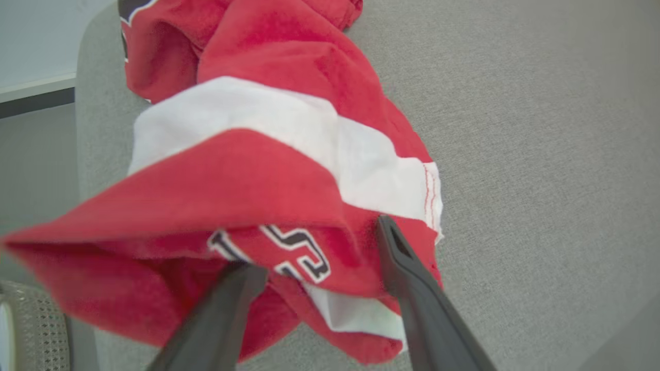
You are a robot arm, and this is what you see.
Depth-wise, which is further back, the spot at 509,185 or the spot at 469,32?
The spot at 469,32.
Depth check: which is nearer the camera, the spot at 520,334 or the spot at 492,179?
The spot at 520,334.
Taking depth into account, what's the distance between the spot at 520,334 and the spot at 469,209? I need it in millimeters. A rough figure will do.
About 80 millimetres.
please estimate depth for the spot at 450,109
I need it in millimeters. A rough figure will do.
About 194 millimetres.
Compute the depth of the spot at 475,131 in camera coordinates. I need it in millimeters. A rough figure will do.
About 189 millimetres.
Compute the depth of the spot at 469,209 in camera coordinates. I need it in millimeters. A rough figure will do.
About 168 millimetres.
